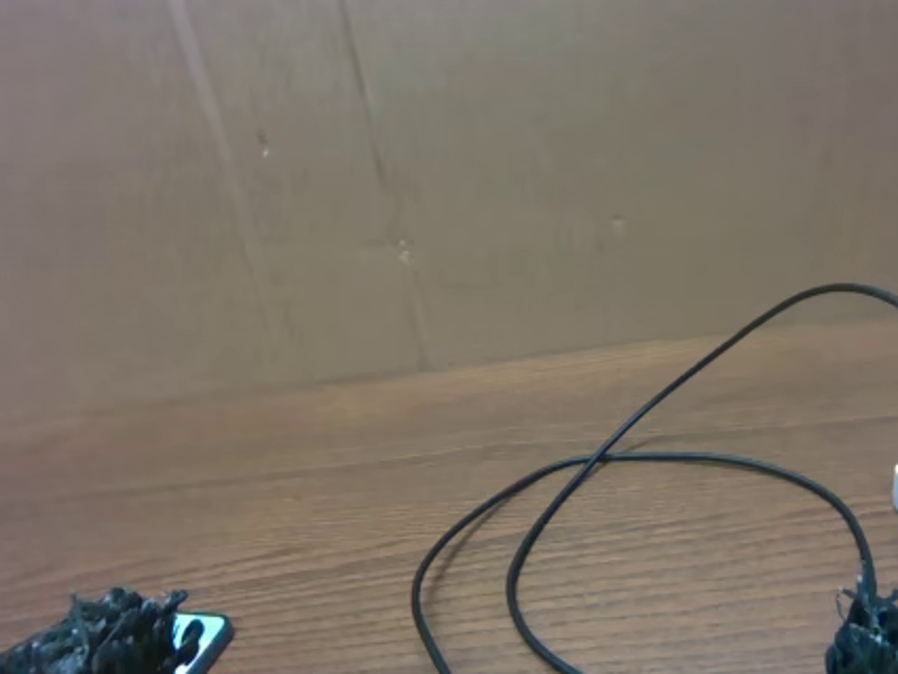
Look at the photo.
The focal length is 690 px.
the phone located at (208, 626) ahead of fingertips along the approach axis = 21.2 centimeters.
L/R of the phone located at (208, 626) w.r.t. gripper = Left.
